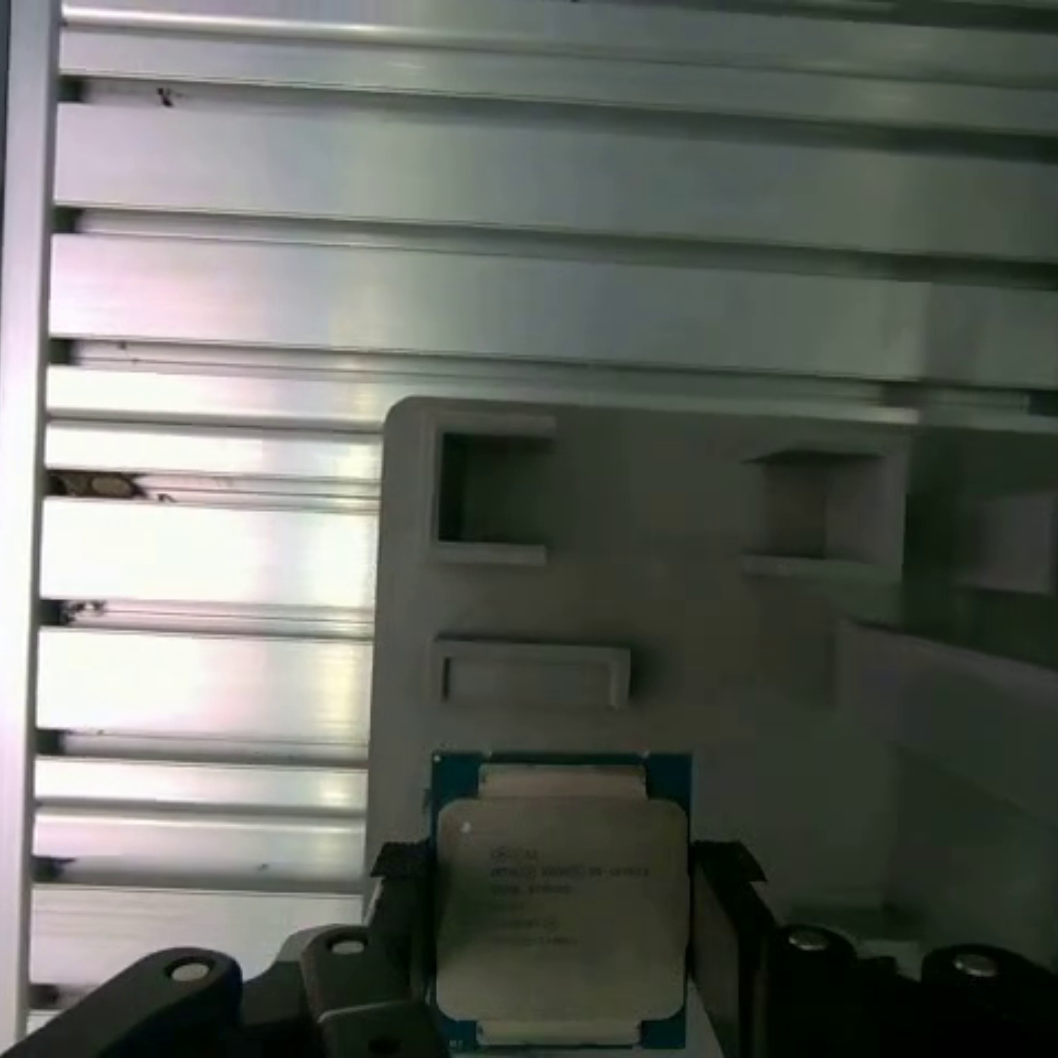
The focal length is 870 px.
Given the low rectangular block and the cpu, the farther one from the lens is the low rectangular block.
The overall length of the low rectangular block works out to 55 millimetres.
The physical width of the low rectangular block comes out to 17 millimetres.
